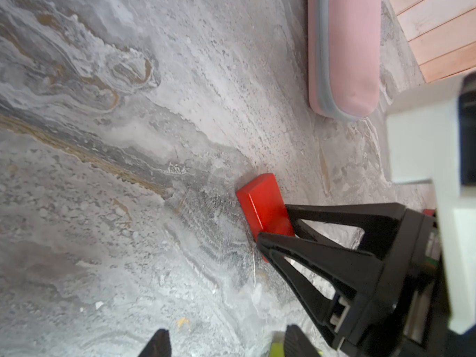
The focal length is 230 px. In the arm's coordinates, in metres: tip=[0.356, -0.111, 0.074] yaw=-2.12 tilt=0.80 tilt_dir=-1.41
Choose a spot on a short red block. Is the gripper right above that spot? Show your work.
Short red block: at (260, 198)
Going straight down, the gripper lands at: (168, 295)
Error right in the picture ≈ 0.061 m
Error up in the picture ≈ 0.055 m
Picture right, in the arm's axes = (cos(yaw), sin(yaw)) = (cos(-2.12), sin(-2.12)) = (-0.522, -0.853)
Picture up, in the arm's axes = (-sin(yaw), cos(yaw)) = (0.853, -0.522)
Move = error right × picture right + error up × picture up = 0.061 × (-0.522, -0.853) + 0.055 × (0.853, -0.522) = (0.015, -0.081) m
Goal = tip + move = (0.356, -0.111) + (0.015, -0.081) = (0.371, -0.192) m
Distance to move = √(0.015² + (-0.081)²) = 0.082 m
Lined up (within 0.02 m)? 0.082 ≥ 0.02, so no
